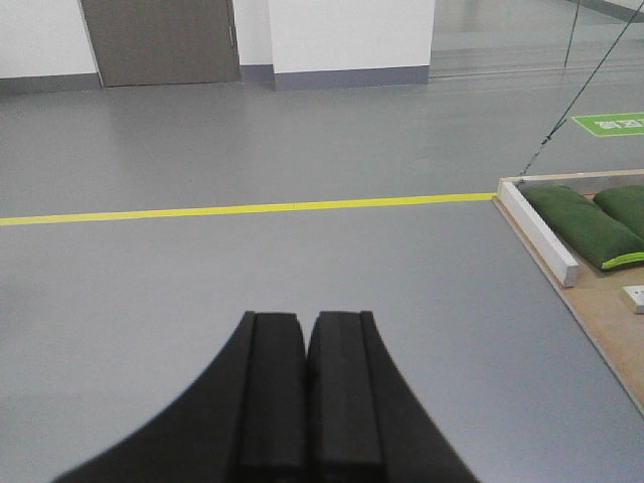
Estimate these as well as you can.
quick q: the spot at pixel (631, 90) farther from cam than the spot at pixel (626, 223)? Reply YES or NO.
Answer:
YES.
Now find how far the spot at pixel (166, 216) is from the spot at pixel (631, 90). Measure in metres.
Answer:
Straight line: 2.6m.
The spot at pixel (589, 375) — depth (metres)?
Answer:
It's 1.2m away.
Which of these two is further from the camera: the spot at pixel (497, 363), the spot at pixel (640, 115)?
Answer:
Looks like the spot at pixel (640, 115).
